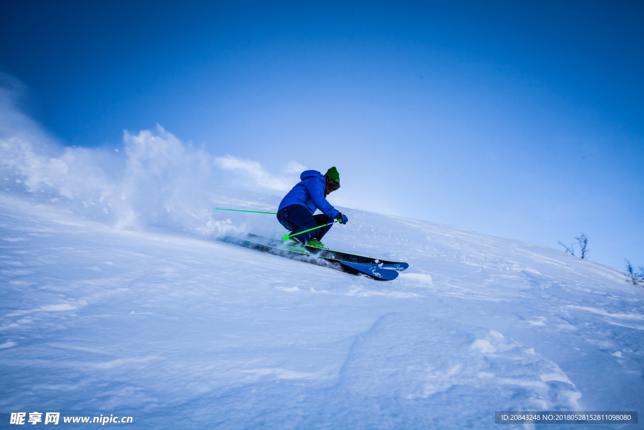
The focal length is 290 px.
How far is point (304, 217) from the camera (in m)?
2.617
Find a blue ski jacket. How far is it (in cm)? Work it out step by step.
Pixel: (310, 194)
Endpoints: (293, 187), (339, 212)
Apparent span = sqrt((339 - 293)^2 + (212 - 187)^2) = 52 px
Actual span: about 49.8 cm
Distance = focal length * actual span / apparent span = 290 * 49.8 / 52 = 277.7 cm
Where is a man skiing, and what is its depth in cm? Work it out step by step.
Pixel: (309, 204)
Endpoints: (297, 243), (331, 167)
Apparent span = sqrt((331 - 297)^2 + (243 - 167)^2) = 83 px
Actual span: about 78.4 cm
Distance = focal length * actual span / apparent span = 290 * 78.4 / 83 = 273.9 cm
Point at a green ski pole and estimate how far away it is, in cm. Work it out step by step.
Pixel: (243, 211)
Endpoints: (214, 208), (277, 213)
Apparent span = sqrt((277 - 214)^2 + (213 - 208)^2) = 63 px
Actual span: about 72.1 cm
Distance = focal length * actual span / apparent span = 290 * 72.1 / 63 = 331.9 cm
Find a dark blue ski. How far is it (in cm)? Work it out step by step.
Pixel: (316, 259)
Endpoints: (220, 238), (397, 276)
Apparent span = sqrt((397 - 220)^2 + (276 - 238)^2) = 181 px
Actual span: about 155.8 cm
Distance = focal length * actual span / apparent span = 290 * 155.8 / 181 = 249.6 cm
